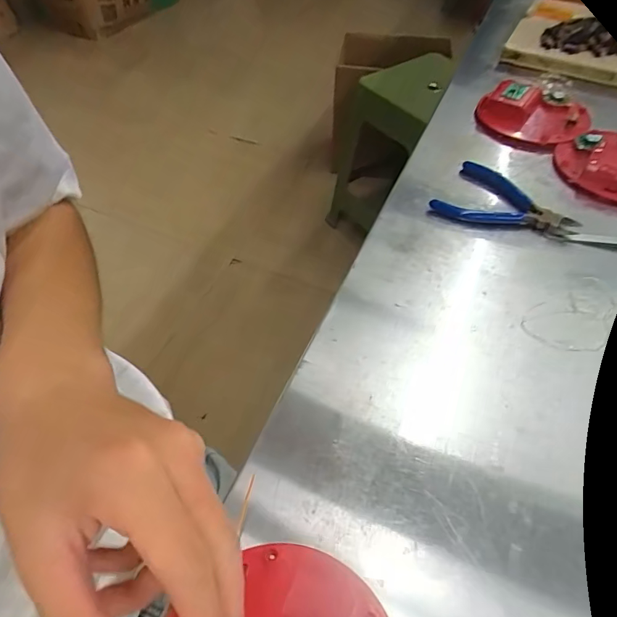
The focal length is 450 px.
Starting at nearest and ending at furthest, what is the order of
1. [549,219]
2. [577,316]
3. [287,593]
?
1. [287,593]
2. [577,316]
3. [549,219]

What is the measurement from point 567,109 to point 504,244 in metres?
0.232

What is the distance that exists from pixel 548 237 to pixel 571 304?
0.075 m

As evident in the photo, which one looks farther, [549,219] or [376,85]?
[376,85]

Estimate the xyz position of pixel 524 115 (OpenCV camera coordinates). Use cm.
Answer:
(24.1, -21.6, 49.9)

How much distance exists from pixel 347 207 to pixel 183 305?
57.7 cm

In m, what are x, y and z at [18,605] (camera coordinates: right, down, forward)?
(-0.179, 0.183, 0.274)

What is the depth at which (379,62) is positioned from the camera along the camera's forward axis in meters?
1.270

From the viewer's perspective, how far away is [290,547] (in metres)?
0.246

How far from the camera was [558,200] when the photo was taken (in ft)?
1.437

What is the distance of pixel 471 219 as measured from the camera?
40.8 centimetres

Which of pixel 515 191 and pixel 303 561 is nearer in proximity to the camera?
pixel 303 561

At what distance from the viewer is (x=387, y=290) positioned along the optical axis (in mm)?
358

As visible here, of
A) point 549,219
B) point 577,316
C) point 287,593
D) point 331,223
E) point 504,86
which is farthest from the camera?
point 331,223

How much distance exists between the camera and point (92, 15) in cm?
190.9

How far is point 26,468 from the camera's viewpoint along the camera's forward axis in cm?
17.5

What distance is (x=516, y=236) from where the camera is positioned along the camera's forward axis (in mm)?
398

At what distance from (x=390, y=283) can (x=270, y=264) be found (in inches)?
40.63

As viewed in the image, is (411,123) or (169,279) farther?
(169,279)

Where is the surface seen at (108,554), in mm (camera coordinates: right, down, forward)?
(-91, 112, 202)

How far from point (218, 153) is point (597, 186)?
1496mm

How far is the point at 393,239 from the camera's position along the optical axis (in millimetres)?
395

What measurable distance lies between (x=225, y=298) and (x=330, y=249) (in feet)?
1.149
